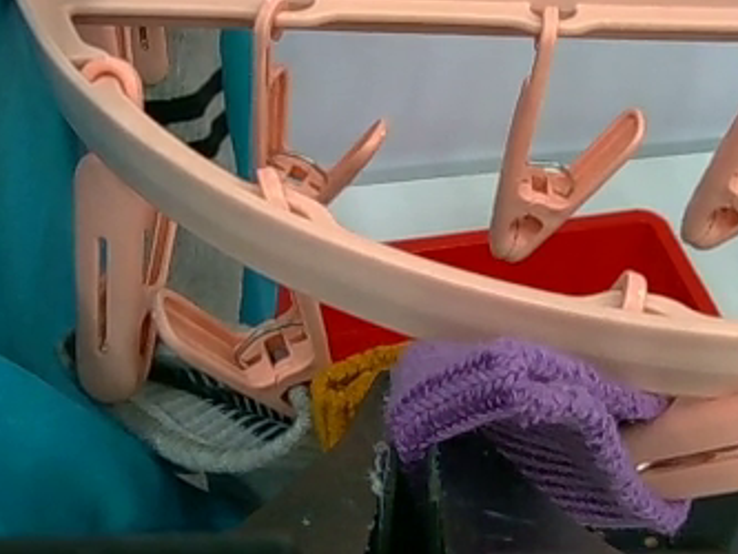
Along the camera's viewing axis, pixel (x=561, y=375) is 10.6 centimetres out.
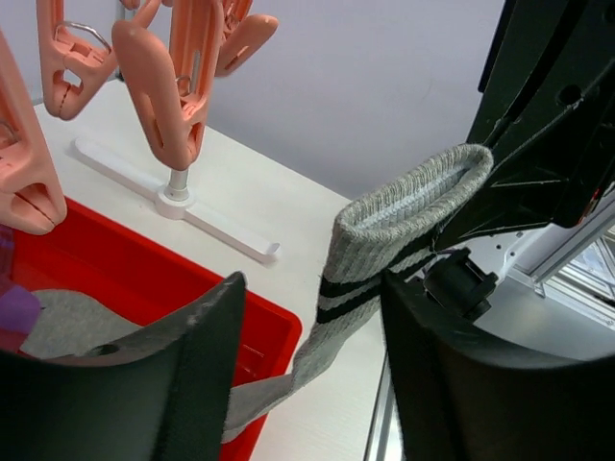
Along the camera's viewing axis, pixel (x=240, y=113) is 81.4 centimetres out.
